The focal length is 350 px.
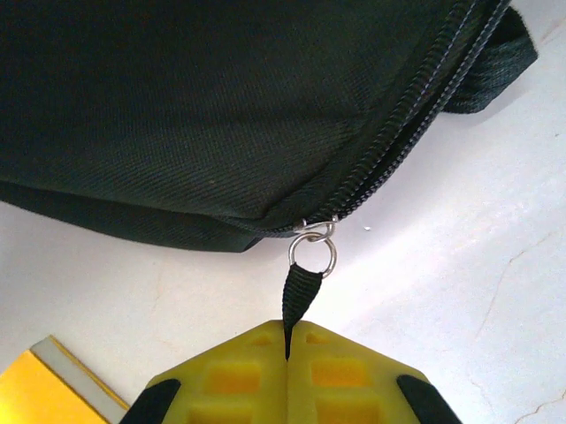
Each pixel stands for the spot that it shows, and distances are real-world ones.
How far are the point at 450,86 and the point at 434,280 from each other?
8.8cm

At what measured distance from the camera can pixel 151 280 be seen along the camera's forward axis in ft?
0.56

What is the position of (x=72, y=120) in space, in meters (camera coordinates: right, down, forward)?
(-0.079, -0.034, 0.129)

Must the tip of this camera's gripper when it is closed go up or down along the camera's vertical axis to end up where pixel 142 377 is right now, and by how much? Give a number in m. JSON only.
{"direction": "down", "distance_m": 0.054}

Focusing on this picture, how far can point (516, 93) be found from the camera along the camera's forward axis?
13.6 cm

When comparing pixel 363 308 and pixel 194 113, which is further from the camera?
pixel 363 308

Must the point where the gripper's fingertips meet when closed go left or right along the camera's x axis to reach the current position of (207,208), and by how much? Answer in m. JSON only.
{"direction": "left", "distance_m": 0.026}

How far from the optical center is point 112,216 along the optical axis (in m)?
0.14

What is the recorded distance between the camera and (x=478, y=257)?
0.15m

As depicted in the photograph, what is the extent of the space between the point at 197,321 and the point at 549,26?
194 millimetres

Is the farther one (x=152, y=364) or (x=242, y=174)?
(x=152, y=364)

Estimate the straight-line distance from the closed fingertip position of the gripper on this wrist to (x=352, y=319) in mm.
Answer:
79

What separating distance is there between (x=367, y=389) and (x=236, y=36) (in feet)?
0.40

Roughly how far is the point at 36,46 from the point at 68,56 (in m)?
0.01

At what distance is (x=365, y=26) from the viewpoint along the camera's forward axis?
12.0 cm

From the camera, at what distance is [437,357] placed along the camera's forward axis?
0.540 feet

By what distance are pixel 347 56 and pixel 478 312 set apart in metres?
0.13

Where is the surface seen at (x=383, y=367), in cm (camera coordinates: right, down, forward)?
(1.9, 3.0, 6.7)

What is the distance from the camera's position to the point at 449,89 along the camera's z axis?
4.11 inches

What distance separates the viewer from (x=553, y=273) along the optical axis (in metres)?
0.15

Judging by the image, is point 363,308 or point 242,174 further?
point 363,308

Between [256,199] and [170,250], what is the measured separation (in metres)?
0.08

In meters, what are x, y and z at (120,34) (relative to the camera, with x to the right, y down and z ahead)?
(-0.063, -0.069, 0.134)

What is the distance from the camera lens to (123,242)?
167 millimetres

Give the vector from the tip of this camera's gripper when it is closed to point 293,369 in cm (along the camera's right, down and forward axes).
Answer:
(0.0, -0.4, -2.7)
